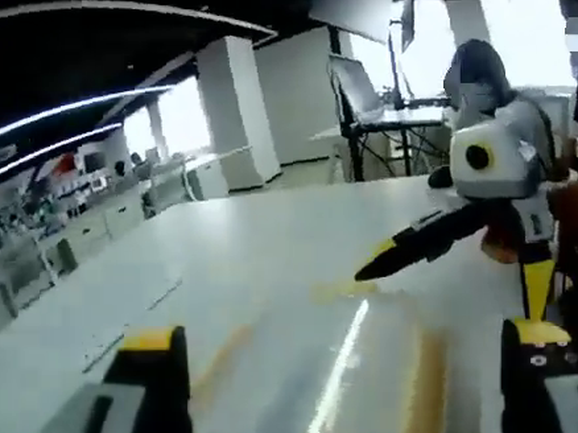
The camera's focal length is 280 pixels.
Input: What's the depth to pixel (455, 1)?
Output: It's 308 centimetres away.
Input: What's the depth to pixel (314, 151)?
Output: It's 507 centimetres away.
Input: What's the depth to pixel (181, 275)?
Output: It's 52 centimetres away.
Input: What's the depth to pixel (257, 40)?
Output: It's 459 centimetres away.
